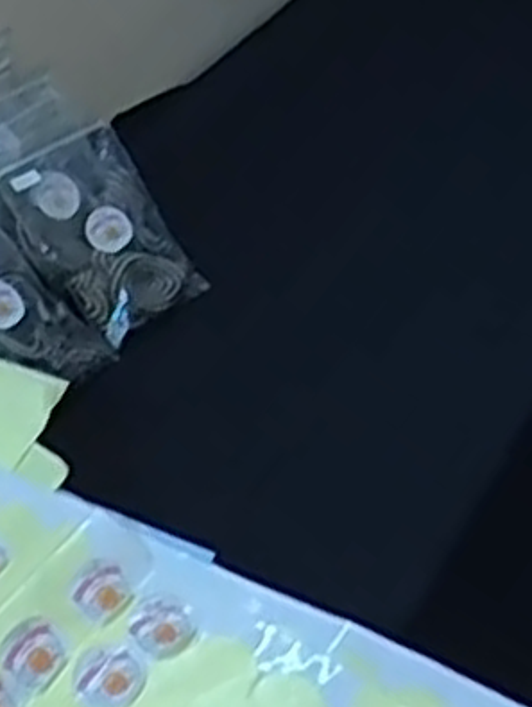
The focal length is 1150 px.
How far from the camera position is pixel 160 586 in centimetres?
49.6

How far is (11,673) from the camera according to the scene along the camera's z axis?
0.463 meters

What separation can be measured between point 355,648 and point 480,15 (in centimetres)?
97.3

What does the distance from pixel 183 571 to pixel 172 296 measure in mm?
282

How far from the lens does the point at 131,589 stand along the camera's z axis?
19.47 inches

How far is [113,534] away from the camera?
0.506m

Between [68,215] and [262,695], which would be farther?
[68,215]

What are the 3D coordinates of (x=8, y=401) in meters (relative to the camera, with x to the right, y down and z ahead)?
(-0.131, 0.024, 0.581)

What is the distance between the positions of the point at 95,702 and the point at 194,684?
39 mm

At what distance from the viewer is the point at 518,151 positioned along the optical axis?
53.90 inches

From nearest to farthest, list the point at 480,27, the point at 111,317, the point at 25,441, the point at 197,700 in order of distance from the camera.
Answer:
the point at 197,700, the point at 25,441, the point at 111,317, the point at 480,27

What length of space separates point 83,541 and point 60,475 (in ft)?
0.167

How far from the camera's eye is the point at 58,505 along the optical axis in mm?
519

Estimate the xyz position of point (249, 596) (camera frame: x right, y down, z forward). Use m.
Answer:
(-0.007, 0.101, 0.493)

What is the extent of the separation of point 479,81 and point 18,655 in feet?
3.379

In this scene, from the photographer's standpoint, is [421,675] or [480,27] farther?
[480,27]

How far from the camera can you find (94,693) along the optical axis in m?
0.460

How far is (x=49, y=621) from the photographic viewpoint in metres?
0.476

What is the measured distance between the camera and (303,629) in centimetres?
48.1

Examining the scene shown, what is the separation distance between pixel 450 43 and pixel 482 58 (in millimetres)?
40

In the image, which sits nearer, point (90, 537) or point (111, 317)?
point (90, 537)

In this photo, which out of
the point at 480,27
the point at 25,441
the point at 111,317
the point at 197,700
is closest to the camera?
the point at 197,700

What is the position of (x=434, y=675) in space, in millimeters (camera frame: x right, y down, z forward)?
(64, 124, 464)
